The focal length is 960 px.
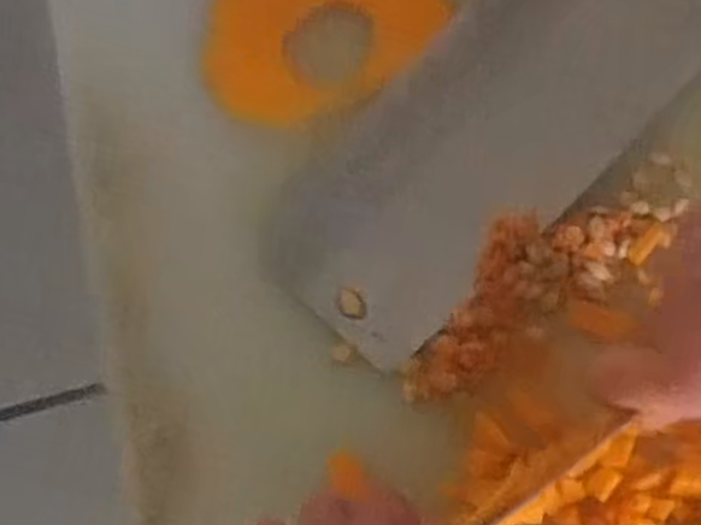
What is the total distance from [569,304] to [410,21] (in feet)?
0.474

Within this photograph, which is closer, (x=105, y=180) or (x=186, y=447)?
(x=186, y=447)

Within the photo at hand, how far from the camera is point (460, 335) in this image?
1.229ft

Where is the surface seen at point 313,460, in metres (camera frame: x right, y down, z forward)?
(-0.014, 0.077, 0.368)

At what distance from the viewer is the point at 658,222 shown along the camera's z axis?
390 millimetres

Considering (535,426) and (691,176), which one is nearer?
(535,426)

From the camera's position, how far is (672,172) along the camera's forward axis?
1.303ft

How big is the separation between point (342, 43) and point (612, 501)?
0.725 feet

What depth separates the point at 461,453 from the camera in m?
0.361

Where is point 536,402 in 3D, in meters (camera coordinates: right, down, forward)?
(0.071, 0.054, 0.361)

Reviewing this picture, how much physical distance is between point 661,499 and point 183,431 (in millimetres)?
183

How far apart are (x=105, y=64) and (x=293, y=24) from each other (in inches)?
3.32

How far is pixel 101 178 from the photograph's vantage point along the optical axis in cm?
41.5

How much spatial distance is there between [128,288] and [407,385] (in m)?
0.121

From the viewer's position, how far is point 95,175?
41.6 cm

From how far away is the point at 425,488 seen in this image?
36.1 centimetres

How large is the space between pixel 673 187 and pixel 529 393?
0.357 feet

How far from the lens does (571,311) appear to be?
1.248 feet

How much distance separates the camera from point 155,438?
369 millimetres

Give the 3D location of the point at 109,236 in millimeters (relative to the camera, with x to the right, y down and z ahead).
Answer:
(-100, -10, 407)
